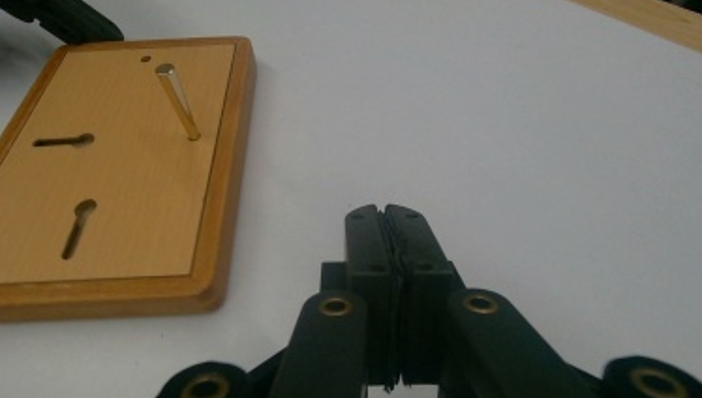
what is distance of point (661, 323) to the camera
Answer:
16.9cm from the camera.
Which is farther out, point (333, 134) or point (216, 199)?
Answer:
Point (333, 134), it's more distant.
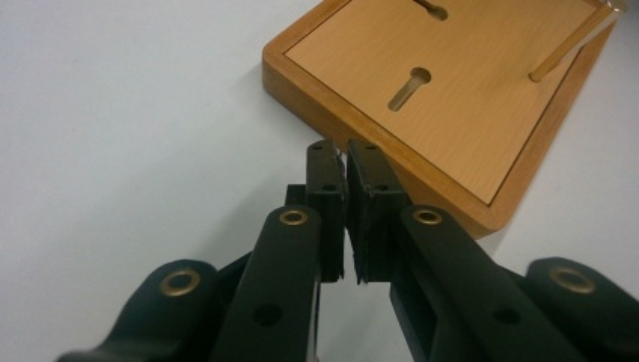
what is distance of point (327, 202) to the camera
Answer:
8.1cm from the camera.
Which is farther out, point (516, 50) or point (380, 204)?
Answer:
Point (516, 50), it's more distant.
